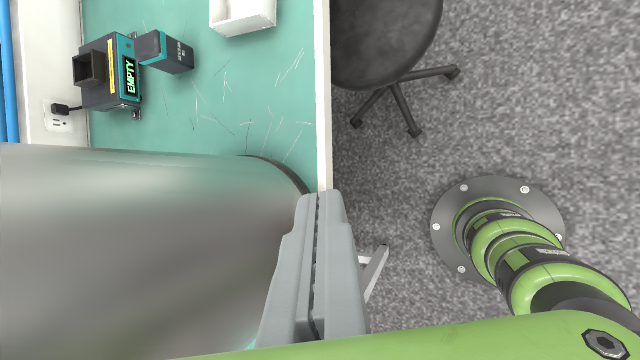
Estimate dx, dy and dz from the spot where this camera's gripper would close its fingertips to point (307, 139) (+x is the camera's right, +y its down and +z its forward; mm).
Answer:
(-20, -67, 203)

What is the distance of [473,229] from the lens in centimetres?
73.1

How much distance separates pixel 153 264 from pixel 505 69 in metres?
1.180

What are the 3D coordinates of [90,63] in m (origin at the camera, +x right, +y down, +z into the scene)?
(-0.463, -0.235, 0.483)

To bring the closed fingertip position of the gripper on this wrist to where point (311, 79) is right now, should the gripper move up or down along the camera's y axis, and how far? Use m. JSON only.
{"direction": "up", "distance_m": 0.151}

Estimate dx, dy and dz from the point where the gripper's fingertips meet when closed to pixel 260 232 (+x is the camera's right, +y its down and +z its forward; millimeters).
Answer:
(-59, 42, 82)

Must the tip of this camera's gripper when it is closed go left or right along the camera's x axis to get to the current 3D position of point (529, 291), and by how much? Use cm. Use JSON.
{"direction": "right", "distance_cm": 35.9}

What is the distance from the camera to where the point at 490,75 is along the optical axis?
910 mm

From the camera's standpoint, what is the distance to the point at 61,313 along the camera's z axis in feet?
0.341

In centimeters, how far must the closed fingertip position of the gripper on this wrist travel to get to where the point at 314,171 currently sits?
20.2

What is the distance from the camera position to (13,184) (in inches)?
4.60

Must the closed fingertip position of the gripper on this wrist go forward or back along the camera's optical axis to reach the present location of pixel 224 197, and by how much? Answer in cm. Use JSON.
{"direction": "forward", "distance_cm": 6.7}

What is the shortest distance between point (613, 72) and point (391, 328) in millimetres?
1252

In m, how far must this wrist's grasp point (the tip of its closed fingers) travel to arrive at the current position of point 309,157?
0.208

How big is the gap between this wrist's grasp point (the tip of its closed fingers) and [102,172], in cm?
14.3

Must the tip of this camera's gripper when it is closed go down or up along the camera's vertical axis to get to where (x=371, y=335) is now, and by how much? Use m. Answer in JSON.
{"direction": "down", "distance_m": 0.021}

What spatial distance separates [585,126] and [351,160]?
824 millimetres

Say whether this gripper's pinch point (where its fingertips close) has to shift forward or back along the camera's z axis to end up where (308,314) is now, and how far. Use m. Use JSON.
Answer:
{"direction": "back", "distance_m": 0.083}

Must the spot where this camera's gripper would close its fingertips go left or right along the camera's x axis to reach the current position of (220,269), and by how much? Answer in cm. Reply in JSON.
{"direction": "left", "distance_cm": 7.6}

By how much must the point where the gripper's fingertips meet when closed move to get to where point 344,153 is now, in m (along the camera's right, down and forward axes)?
(0.117, -0.136, 1.017)
